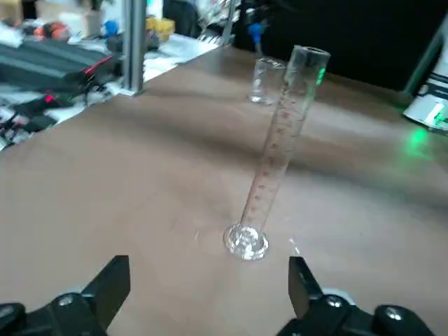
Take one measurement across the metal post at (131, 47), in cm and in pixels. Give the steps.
Actual size ≈ 4.9 cm
Endpoints: (123, 47), (144, 47)
Size in pixels = 144 - 123 = 21 px
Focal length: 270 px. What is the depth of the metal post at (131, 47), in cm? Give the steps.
Distance = focal length × actual size / size in pixels = 270 × 4.9 / 21 = 63.0 cm
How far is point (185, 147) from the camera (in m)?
0.535
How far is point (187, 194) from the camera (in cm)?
41.4
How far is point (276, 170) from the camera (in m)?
0.286
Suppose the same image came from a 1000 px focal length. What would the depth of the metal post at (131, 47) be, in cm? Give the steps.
Distance = focal length × actual size / size in pixels = 1000 × 4.9 / 21 = 233.3 cm
